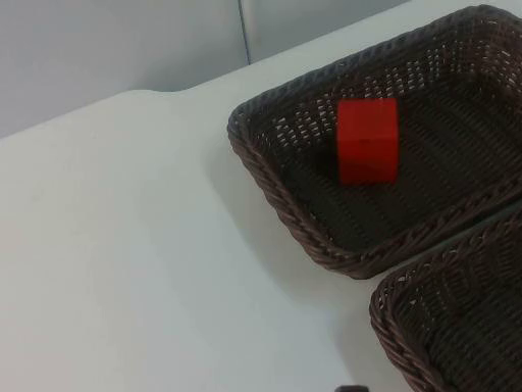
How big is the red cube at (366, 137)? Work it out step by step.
Physical size ≈ 6.8 cm
Edge pixels: (366, 100), (368, 183)
Apparent size = sqrt((368 - 366)^2 + (183 - 100)^2) = 83 px
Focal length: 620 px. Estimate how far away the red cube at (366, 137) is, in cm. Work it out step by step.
Distance = focal length * physical size / apparent size = 620 * 6.8 / 83 = 50.8 cm
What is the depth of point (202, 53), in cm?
64.5
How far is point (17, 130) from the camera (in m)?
0.60
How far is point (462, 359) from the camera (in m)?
0.45
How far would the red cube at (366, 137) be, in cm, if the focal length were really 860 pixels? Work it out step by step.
Distance = focal length * physical size / apparent size = 860 * 6.8 / 83 = 70.5 cm
